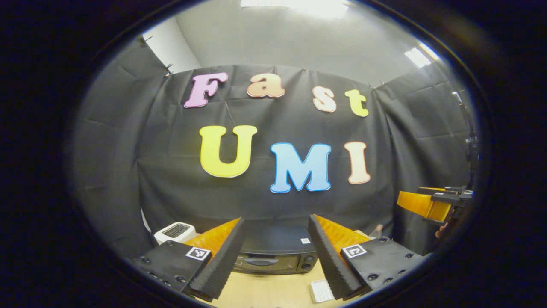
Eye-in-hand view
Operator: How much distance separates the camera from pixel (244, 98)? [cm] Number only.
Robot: 81.5
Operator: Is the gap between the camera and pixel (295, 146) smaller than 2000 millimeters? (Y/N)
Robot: Y
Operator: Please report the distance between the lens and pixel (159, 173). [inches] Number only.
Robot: 25.6
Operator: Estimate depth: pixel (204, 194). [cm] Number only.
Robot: 70.5
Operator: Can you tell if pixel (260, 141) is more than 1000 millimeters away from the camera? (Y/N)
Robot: N
